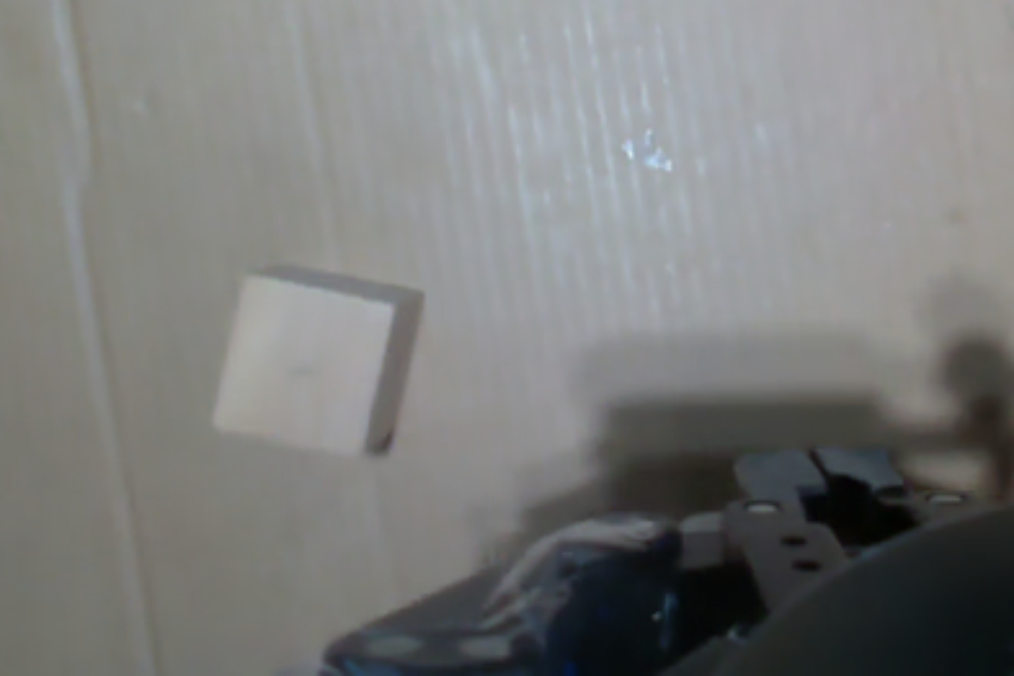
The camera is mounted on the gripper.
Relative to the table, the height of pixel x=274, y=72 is 0.000 meters.
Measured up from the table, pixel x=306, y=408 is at 0.024 meters.
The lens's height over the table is 0.409 meters.
